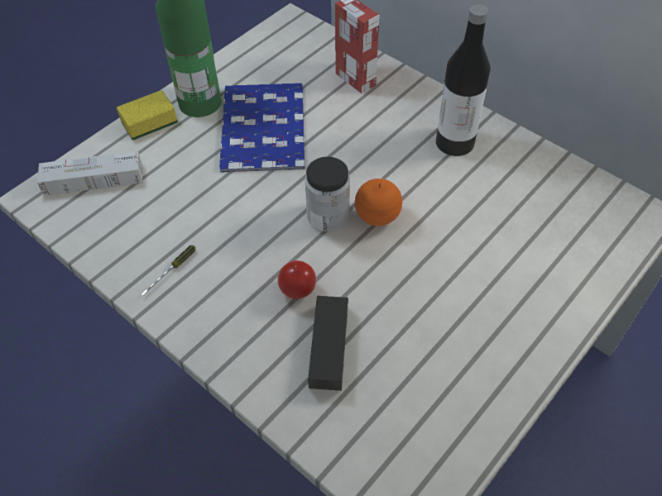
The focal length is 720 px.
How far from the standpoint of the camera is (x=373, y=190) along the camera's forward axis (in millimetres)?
1239

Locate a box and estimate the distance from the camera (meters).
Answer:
(356, 44), 1.416 meters

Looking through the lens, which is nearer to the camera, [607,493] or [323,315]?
[323,315]

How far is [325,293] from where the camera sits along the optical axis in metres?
1.207

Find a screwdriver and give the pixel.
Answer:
[176,263]

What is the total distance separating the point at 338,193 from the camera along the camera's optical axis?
1.204 metres

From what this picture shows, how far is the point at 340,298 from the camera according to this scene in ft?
3.814

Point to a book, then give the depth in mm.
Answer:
[262, 128], 1428 mm

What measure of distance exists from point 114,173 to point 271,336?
443 mm

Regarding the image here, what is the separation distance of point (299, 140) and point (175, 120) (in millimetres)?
258

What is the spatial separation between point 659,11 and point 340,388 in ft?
2.818

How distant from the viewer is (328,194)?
120.1cm

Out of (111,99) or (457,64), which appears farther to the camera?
(111,99)

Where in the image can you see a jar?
(328,193)

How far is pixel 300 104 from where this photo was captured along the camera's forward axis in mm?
1468

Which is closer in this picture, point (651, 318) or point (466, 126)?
point (466, 126)

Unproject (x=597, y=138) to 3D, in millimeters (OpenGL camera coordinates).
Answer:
(564, 233, -1533)

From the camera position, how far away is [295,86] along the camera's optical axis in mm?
1501

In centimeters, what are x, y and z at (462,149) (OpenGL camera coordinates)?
(25.1, 18.8, -137.7)

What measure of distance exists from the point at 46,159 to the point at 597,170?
5.946 ft

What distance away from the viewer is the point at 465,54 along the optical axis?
122.2 cm
